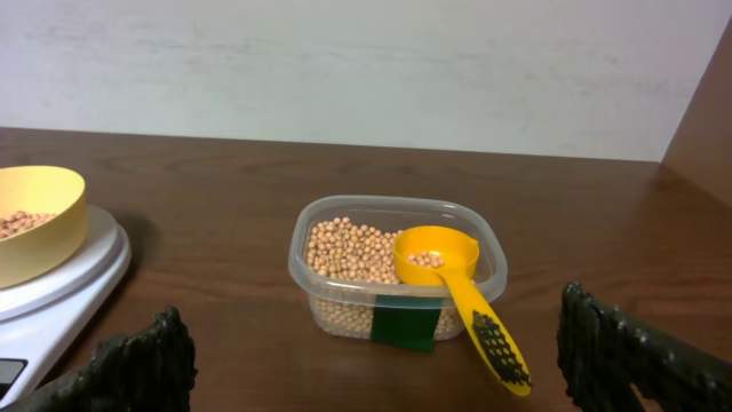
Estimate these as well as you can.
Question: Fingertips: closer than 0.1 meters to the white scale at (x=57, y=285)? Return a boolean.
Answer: False

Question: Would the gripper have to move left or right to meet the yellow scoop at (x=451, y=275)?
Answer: Right.

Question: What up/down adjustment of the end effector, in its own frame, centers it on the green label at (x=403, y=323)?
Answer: 4.6 inches down.

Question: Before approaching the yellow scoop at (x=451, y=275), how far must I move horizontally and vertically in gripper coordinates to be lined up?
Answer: 2.3 inches to the right, then 2.9 inches down.

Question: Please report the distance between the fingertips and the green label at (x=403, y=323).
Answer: 7.1 inches.

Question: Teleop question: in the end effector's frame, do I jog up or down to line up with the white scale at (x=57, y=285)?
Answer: Down.

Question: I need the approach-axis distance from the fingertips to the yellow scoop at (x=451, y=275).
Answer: 5.3 inches.

